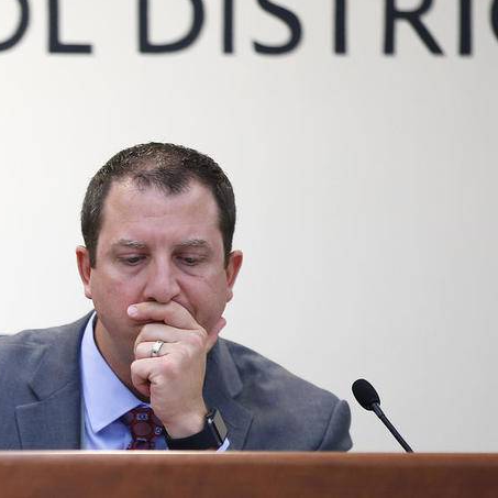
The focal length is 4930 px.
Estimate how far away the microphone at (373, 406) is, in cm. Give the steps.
Opposite edges: (360, 378), (406, 452)
Real size parallel to the image plane: about 8.5 cm
Size in pixels = sqrt((406 - 360)^2 + (452 - 378)^2) = 87 px
Depth = focal length * real size / size in pixels = 4930 * 8.5 / 87 = 481.7 cm
